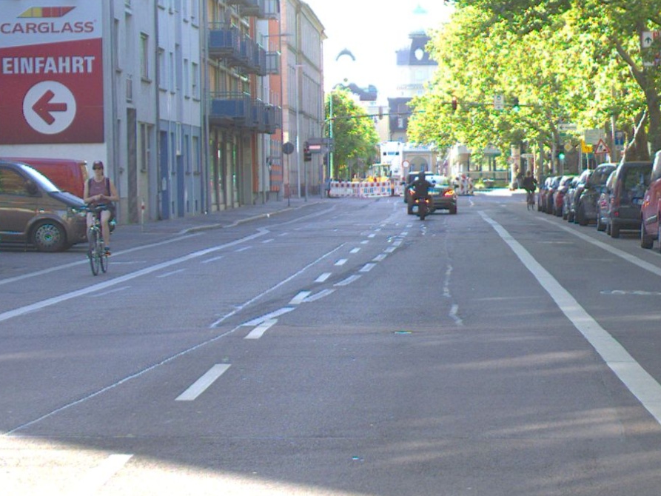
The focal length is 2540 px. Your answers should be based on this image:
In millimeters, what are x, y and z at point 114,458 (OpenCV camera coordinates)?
(-1158, 1125, 13717)

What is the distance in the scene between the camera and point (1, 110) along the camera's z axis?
2821 inches

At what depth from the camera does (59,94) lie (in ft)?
235

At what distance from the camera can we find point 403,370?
1933 centimetres

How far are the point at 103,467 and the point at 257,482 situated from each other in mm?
1119

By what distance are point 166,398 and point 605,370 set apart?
12.7ft

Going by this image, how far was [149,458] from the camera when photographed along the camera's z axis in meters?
13.7

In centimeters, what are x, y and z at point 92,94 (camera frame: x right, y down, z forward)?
(-666, -427, 7146)

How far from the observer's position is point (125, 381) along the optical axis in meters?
18.4

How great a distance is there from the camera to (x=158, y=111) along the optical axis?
78.3 metres

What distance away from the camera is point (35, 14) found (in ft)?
235

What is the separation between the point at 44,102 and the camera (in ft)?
235

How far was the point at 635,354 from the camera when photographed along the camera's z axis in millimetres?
20948

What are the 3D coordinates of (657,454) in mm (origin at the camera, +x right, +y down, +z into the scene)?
(1781, 1122, 13758)

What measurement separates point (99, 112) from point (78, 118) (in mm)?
641

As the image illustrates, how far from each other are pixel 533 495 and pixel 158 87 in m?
66.6

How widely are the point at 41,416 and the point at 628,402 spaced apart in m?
3.88
